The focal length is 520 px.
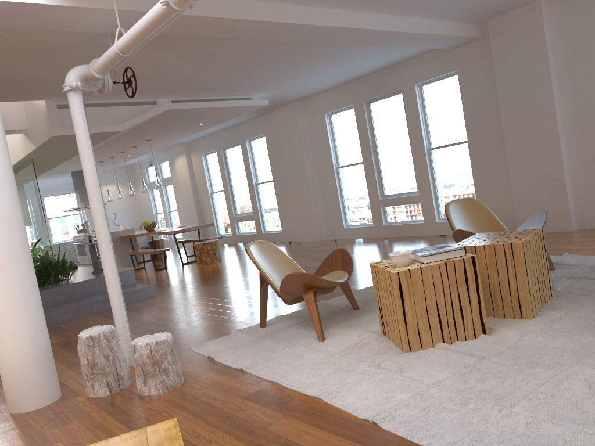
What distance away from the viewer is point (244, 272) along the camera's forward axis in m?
7.67

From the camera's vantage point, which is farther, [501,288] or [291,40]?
[291,40]

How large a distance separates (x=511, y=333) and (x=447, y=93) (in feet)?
17.0

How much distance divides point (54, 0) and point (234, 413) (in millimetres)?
2940

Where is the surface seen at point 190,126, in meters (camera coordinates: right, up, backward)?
(-1.93, 1.75, -9.32)

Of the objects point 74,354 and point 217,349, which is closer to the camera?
point 217,349

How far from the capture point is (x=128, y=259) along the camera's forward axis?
1200cm

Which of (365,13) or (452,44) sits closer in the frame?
(365,13)

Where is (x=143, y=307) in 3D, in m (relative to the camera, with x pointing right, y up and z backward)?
(-1.88, -1.03, -6.29)

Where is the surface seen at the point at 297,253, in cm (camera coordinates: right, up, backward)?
(0, -52, -876)

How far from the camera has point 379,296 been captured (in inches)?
138

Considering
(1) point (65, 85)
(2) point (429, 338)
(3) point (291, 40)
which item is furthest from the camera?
(3) point (291, 40)

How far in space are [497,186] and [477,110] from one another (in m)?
1.08

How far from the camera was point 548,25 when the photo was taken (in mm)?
6185

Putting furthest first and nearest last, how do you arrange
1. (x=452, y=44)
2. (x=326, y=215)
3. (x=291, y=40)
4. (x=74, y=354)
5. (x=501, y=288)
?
(x=326, y=215) → (x=452, y=44) → (x=291, y=40) → (x=74, y=354) → (x=501, y=288)

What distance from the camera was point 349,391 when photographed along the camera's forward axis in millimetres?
2755

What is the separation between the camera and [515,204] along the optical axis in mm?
6795

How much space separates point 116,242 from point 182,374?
898 cm

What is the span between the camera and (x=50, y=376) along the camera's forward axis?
11.3ft

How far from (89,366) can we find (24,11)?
244 centimetres

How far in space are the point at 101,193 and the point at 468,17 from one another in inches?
193

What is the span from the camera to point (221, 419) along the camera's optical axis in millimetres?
2701

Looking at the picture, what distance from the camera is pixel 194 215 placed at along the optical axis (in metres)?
13.7
